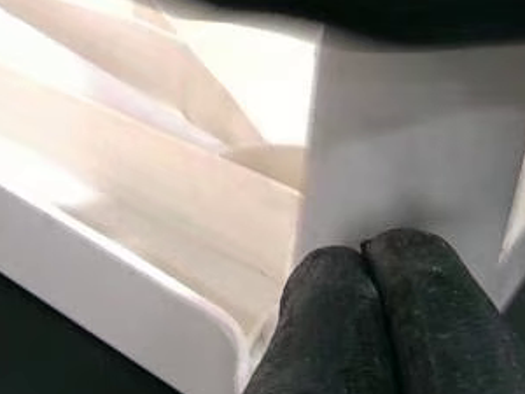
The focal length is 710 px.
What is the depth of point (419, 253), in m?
0.09
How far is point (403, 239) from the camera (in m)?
0.10
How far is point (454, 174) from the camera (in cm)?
11.1
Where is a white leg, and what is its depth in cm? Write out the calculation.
Pixel: (419, 135)
Edges: (313, 129), (520, 170)
Apparent size = sqrt((520 - 313)**2 + (170 - 129)**2) = 211 px
Real size ~ 3.4 cm
Depth = focal length * real size / apparent size = 710 * 3.4 / 211 = 11.4 cm
